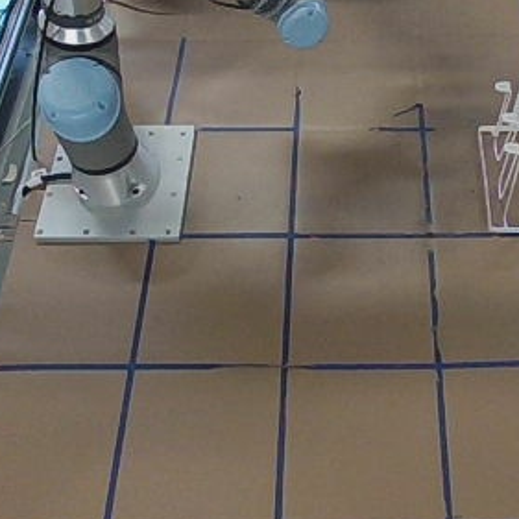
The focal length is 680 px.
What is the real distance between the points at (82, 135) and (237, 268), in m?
0.32
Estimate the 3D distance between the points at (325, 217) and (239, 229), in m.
0.15
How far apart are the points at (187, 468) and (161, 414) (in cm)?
9.4
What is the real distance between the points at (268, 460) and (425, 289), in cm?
36.9
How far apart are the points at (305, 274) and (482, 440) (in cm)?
39.1
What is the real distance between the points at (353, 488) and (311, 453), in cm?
7.9
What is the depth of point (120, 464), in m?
0.99
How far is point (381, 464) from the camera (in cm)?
98.8
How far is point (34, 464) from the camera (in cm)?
98.9
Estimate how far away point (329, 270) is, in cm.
114.7
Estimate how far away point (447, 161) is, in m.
1.26
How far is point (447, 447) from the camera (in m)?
1.00
